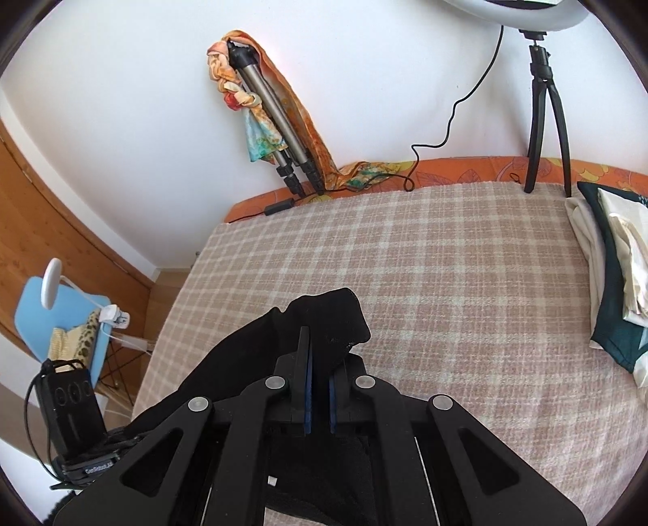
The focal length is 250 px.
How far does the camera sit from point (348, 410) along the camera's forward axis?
0.069 m

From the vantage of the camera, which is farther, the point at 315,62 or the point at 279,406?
the point at 315,62

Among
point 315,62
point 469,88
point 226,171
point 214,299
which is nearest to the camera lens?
point 469,88

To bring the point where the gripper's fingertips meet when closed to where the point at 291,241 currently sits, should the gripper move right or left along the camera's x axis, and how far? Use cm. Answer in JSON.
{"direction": "left", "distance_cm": 4.8}

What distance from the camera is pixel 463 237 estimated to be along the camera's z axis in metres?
0.265

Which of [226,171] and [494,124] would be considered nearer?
[494,124]

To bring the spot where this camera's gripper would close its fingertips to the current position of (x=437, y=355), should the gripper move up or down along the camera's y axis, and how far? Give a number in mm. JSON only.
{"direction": "down", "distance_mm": 50}

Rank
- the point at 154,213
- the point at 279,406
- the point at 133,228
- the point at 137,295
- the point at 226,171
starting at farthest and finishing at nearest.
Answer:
the point at 137,295, the point at 133,228, the point at 154,213, the point at 226,171, the point at 279,406

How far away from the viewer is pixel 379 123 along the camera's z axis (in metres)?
0.346

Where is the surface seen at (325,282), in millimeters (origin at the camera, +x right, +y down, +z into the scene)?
(7, 17, 327)

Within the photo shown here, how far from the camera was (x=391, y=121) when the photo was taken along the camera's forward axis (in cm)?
33.7

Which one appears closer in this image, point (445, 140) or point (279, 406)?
point (279, 406)

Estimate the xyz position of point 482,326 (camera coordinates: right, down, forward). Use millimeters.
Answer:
(163, 58, 208)

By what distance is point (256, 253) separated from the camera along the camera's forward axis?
0.443 meters

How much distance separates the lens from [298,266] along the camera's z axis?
369 mm

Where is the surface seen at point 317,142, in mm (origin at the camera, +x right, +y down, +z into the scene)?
(-4, -205, 368)

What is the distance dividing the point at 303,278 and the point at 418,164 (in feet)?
0.876

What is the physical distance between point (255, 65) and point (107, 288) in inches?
57.63

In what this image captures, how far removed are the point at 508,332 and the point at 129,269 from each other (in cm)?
177.3

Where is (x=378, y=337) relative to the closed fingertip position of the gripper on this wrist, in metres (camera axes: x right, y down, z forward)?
(0.062, 0.037, 0.125)

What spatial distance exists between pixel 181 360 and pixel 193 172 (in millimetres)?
466

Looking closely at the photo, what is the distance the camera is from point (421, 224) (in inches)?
11.93

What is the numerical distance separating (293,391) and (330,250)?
28.7 centimetres

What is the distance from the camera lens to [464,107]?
0.269 meters

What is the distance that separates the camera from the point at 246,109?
30.9cm

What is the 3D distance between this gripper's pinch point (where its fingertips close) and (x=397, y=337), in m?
0.147

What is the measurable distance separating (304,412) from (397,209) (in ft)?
1.040
